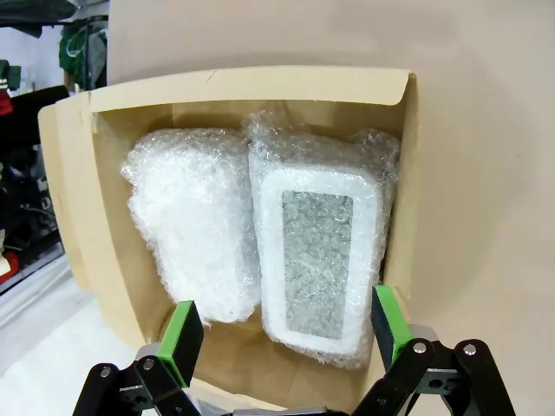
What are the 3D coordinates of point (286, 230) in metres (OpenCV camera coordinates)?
(0.004, 0.010, 0.183)

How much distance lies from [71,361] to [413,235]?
1468 mm

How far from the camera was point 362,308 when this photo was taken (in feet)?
0.610

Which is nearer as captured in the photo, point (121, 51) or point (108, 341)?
point (121, 51)

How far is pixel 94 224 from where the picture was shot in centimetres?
20.7

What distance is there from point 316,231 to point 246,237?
52 millimetres

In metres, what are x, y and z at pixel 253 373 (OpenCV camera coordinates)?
(-0.023, 0.138, 0.247)

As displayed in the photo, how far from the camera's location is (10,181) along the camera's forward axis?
1.707 meters

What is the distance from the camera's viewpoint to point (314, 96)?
0.115 metres

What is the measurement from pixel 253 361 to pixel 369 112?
0.737ft

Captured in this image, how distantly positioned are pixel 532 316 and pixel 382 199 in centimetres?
19.8

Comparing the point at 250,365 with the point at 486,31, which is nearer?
the point at 486,31

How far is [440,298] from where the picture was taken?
227 mm

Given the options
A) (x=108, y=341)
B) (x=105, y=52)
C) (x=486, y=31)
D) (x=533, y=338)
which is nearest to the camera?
(x=486, y=31)

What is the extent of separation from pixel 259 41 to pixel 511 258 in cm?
24.7

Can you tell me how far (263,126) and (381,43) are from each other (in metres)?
0.095

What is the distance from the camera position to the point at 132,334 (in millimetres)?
249

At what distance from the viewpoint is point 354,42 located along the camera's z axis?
18.1cm

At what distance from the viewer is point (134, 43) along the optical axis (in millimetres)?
234

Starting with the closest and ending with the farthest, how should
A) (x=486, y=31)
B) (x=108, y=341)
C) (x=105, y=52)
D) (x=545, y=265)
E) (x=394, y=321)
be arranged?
(x=394, y=321)
(x=486, y=31)
(x=545, y=265)
(x=105, y=52)
(x=108, y=341)

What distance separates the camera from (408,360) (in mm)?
87

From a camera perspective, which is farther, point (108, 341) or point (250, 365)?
point (108, 341)

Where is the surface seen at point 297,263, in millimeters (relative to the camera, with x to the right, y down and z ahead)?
(11, 31, 190)
